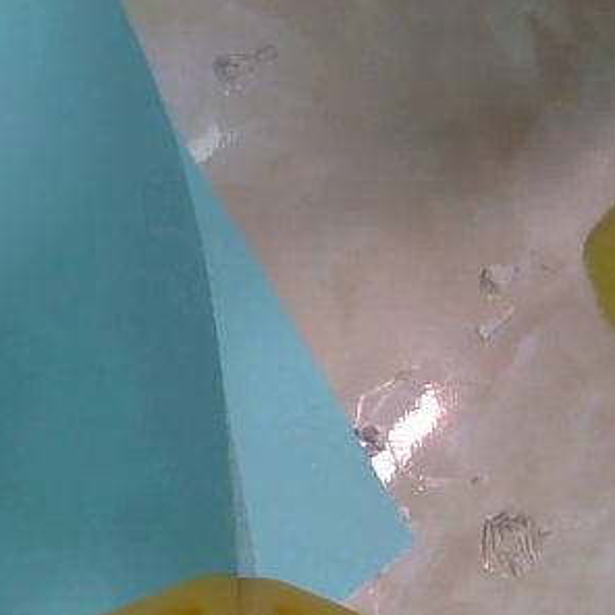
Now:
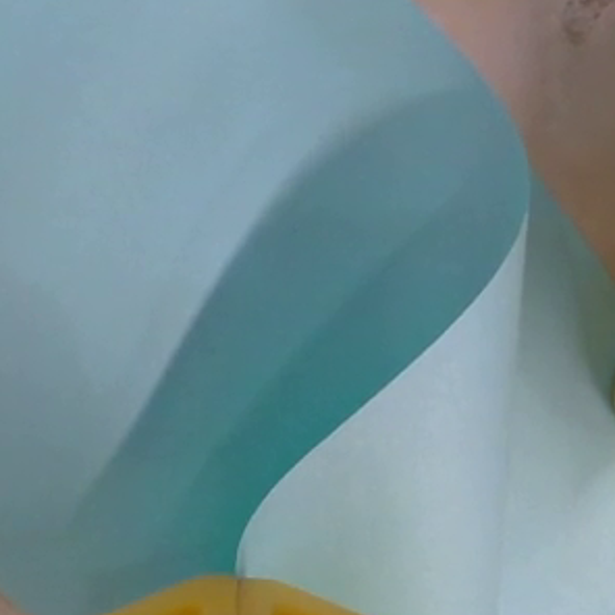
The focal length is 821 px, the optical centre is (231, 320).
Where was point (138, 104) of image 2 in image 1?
out of view
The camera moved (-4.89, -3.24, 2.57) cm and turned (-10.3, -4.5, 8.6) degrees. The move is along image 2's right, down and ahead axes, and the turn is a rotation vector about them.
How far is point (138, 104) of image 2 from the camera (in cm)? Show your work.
Same point in image 1: out of view, so can't triangulate
Depth ~ 10.6 cm
